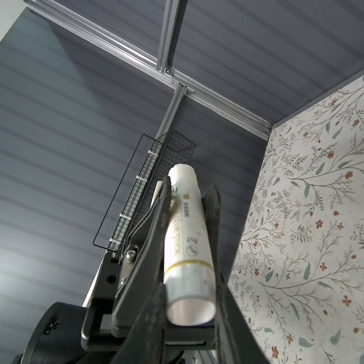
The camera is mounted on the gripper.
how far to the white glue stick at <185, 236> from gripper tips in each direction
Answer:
I'd say 0.2 cm to the left, 1.7 cm up and 1.8 cm forward.
